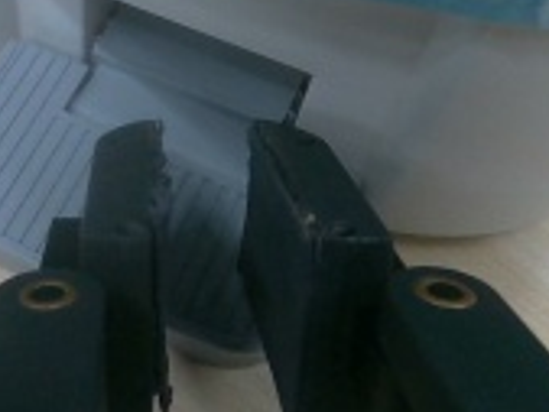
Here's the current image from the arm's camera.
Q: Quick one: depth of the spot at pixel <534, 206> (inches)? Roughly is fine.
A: Roughly 5 inches from the viewpoint.
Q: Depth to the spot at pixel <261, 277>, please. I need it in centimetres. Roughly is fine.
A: Looks like 9 centimetres.
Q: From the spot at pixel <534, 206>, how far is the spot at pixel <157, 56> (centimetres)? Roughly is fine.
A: approx 7 centimetres
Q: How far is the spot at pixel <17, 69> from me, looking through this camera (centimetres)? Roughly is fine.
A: It's roughly 11 centimetres from the lens.
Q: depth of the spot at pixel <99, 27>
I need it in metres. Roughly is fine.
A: Maybe 0.11 metres.
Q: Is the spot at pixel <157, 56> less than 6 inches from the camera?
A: yes
